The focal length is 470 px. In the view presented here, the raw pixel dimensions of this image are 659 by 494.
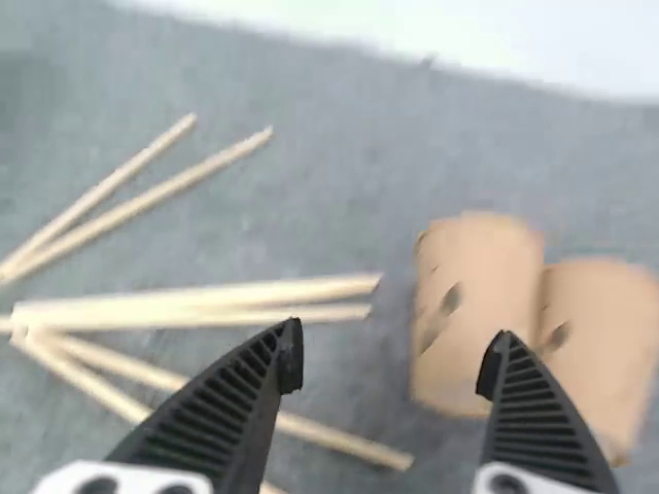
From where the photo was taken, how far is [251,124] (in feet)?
1.100

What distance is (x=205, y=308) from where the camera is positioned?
245 millimetres

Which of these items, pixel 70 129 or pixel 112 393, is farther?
pixel 70 129

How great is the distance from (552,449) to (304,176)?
0.251 metres

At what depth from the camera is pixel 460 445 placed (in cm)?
22.8

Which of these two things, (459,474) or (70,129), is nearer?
(459,474)

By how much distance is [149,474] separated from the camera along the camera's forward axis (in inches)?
2.83

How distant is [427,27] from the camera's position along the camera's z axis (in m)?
0.450

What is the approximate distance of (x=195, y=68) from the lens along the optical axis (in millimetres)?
362

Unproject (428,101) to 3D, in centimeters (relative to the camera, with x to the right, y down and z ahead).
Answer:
(8.6, -11.7, 38.9)

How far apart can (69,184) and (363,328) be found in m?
0.190

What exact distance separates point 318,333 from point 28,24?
336mm

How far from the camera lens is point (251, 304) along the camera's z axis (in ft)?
0.824

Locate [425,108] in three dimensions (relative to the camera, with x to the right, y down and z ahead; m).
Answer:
(0.082, -0.109, 0.382)

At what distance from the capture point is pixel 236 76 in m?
0.365

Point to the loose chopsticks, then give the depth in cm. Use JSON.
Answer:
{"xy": [197, 303], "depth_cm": 24.6}

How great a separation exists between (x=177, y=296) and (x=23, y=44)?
0.251 m
